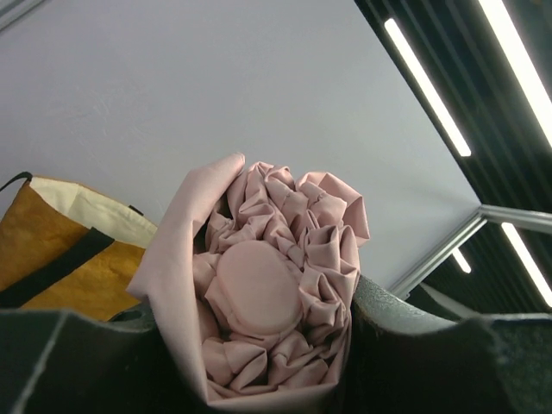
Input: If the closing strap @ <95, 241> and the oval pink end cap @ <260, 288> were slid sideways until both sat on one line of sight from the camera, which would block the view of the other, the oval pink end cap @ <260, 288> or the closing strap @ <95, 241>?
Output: the oval pink end cap
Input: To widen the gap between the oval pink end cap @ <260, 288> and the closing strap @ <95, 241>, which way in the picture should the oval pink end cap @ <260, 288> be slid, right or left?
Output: right
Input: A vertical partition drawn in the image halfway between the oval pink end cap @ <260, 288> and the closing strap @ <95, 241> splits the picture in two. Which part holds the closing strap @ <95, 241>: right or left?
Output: left
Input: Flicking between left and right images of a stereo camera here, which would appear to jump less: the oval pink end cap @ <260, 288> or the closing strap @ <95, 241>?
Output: the closing strap
